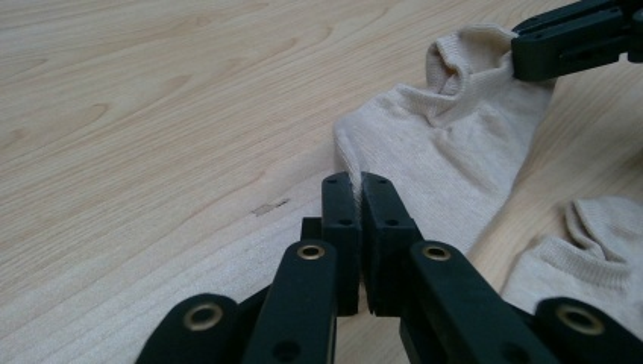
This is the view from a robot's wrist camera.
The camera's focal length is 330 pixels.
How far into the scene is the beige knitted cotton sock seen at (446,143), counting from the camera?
Estimated at 6.4 inches.
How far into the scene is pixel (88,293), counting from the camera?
Estimated at 5.1 inches.
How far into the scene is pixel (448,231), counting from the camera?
Estimated at 5.5 inches.
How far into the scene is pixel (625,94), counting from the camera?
Estimated at 9.4 inches.
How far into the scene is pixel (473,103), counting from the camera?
Estimated at 6.4 inches.
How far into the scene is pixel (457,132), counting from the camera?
Estimated at 6.4 inches.
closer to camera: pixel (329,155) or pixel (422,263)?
Pixel (422,263) is nearer.
